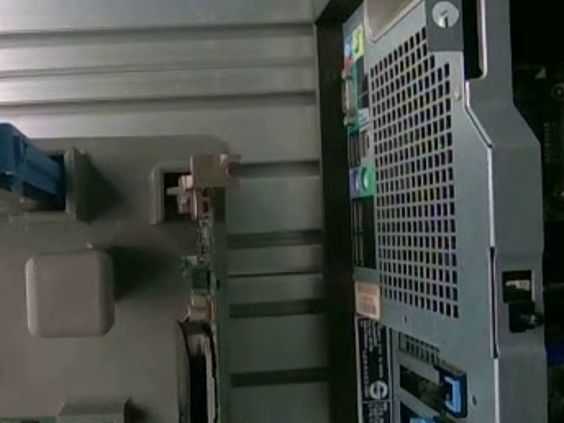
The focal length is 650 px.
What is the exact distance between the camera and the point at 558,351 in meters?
0.376

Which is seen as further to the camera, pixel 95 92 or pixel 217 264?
pixel 95 92

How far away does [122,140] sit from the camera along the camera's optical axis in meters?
0.355

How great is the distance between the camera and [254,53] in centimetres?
37.3

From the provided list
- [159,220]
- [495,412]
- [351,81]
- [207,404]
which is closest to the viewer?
[495,412]

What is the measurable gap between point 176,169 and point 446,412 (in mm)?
167

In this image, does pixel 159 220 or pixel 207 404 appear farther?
pixel 159 220

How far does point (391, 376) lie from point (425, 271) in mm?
118

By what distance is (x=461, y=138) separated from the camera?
0.233m

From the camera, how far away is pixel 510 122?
0.735 feet

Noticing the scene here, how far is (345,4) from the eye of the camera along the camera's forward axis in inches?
13.33

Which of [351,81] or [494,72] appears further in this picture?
[351,81]

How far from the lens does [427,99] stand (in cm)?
26.3

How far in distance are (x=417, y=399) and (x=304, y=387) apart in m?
0.069

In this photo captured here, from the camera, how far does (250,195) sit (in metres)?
0.371

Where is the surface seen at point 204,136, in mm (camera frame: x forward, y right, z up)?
(362, -44, 41)

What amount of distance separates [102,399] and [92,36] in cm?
20.4

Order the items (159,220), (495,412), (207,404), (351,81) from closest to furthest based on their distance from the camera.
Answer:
1. (495,412)
2. (207,404)
3. (159,220)
4. (351,81)

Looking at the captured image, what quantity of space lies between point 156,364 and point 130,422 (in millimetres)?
36

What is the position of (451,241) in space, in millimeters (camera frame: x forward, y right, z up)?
(244, 60, -11)

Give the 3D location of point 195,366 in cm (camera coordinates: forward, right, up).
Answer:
(28.2, -3.8, -6.9)

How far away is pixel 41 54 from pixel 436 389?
26.9cm

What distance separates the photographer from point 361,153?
1.128 feet
